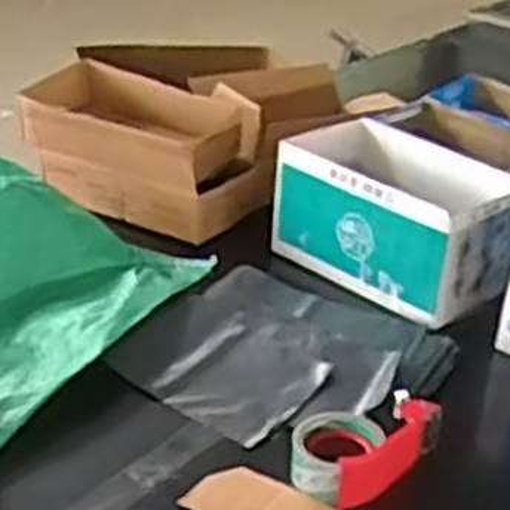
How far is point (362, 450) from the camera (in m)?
1.03
